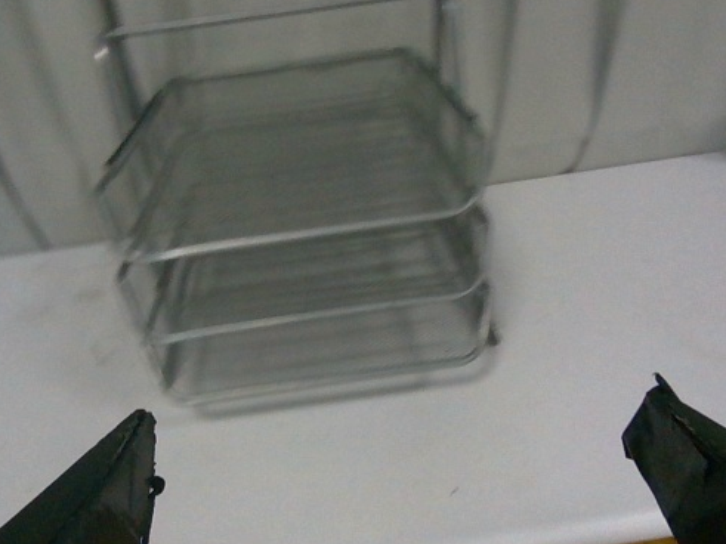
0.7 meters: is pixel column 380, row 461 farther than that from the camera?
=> Nope
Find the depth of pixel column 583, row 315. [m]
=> Its depth is about 0.545 meters.
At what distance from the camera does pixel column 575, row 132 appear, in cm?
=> Maybe 73.3 centimeters.
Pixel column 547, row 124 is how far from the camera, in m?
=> It's about 0.720 meters away.
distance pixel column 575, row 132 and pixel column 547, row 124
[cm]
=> I'd say 4.0 centimeters.
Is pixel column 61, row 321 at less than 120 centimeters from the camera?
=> Yep
